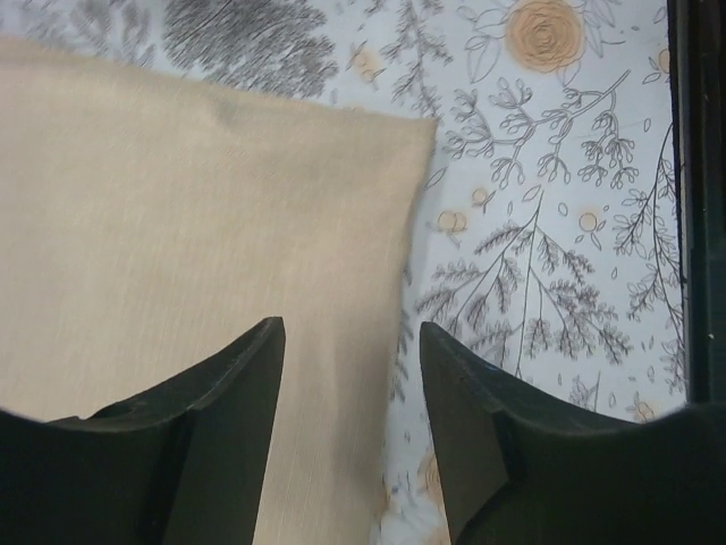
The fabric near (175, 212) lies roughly eleven centimetres from the fingertips.
